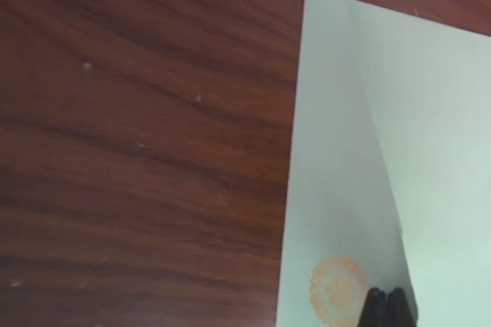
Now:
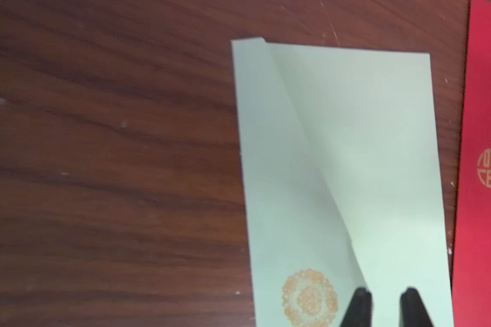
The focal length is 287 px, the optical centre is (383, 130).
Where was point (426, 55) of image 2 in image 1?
out of view
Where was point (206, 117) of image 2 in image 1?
[279, 95]
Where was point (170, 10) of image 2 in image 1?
out of view
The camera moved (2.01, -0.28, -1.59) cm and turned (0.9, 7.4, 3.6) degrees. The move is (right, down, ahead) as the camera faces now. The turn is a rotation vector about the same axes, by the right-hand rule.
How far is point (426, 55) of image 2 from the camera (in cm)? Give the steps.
Same point in image 1: out of view, so can't triangulate
Depth by eye: about 18.1 cm
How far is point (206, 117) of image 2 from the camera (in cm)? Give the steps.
Same point in image 1: (279, 95)
Lens distortion: small
Without the rotation = (279, 95) rotated by (-0.9, -7.4, -3.6) degrees = (233, 106)
Disparity in x = 233 - 206 = 27 px
Pixels from centre = 233 - 383 = -150 px
Depth = (focal length * move right - pixels from centre * move ahead) / disparity = (287 * 2.01 - (-150) * (-1.59)) / 27 = (576.87 - 238.5) / 27 = 338.37 / 27 = 12.5 cm
